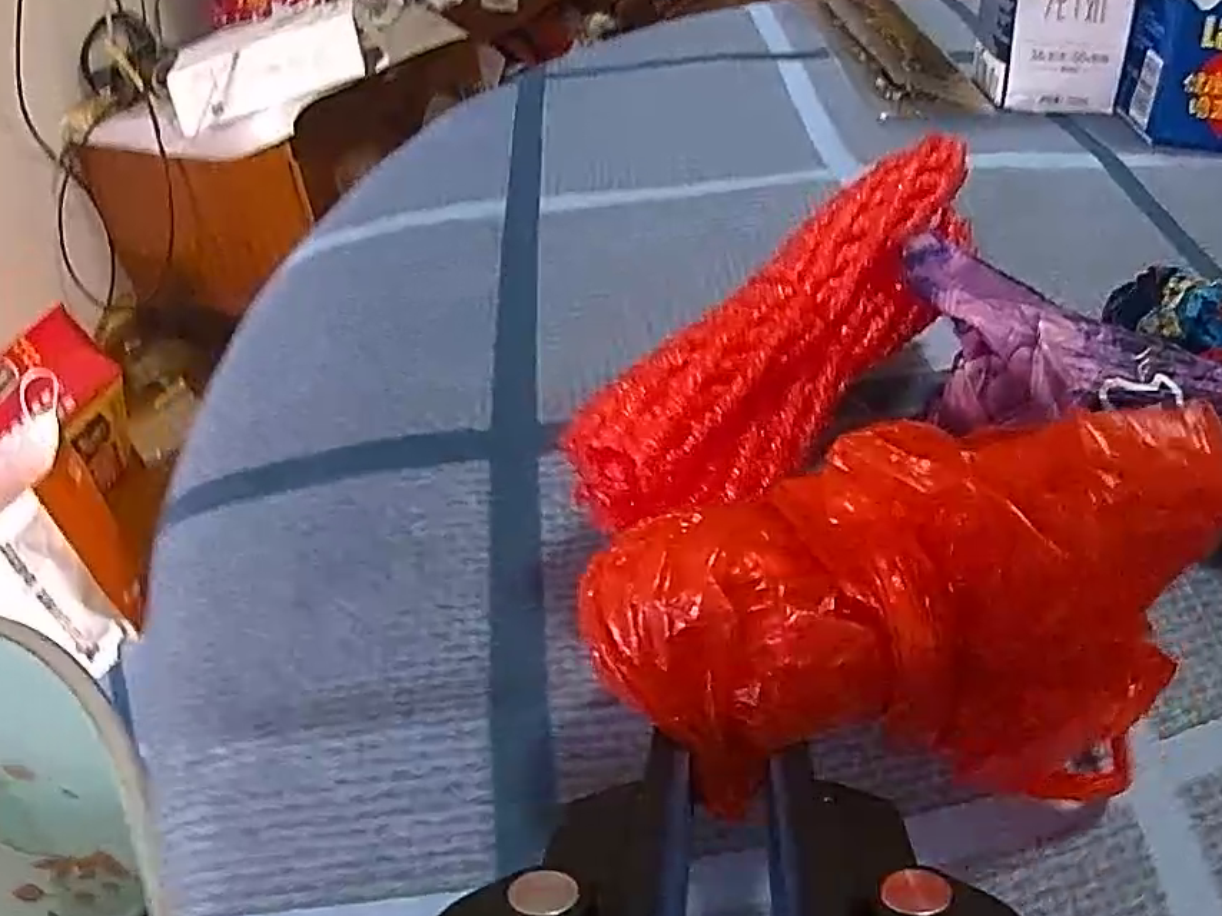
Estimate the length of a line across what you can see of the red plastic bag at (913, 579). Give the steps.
Physical span: about 4.0 cm
Endpoints: (904, 423), (923, 743)
Span in the image = sqrt((923 - 904)^2 + (743 - 423)^2) = 321 px
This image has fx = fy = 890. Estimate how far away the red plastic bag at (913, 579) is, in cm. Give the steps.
Distance from the camera = focal length * physical span / span in the image = 890 * 4.0 / 321 = 11.1 cm
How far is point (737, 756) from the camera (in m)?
0.11
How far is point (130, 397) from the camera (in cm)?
112.4
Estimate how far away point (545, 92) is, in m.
0.32
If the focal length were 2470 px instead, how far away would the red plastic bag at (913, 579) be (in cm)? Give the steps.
Distance from the camera = focal length * physical span / span in the image = 2470 * 4.0 / 321 = 30.8 cm
